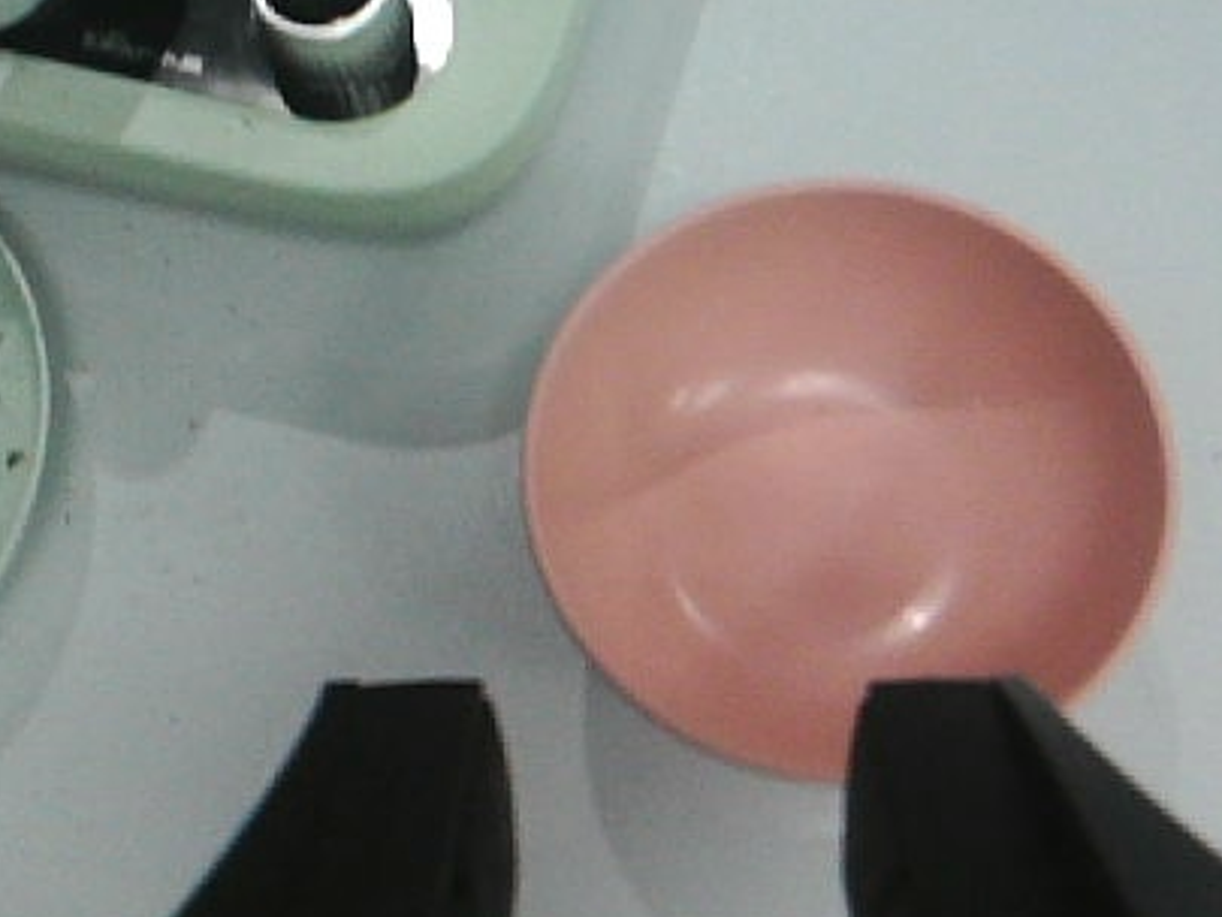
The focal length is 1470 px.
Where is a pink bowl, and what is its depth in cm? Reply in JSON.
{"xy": [849, 441], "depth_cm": 35.3}
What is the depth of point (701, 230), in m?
0.325
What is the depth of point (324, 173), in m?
0.338
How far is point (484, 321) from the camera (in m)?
0.385
